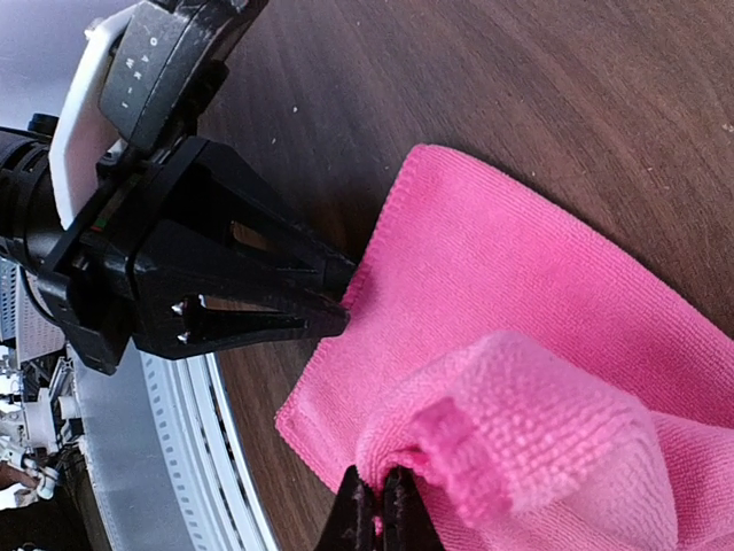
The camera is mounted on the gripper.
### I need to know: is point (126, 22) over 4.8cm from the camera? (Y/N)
Y

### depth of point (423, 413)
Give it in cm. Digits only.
8.2

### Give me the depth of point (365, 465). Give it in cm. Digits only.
8.1

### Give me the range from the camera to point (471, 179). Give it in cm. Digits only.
13.4

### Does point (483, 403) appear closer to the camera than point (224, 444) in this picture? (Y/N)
Y

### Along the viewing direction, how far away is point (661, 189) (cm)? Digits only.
9.9

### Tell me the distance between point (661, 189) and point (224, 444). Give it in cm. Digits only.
26.9

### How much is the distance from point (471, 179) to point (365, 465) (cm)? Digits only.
10.1

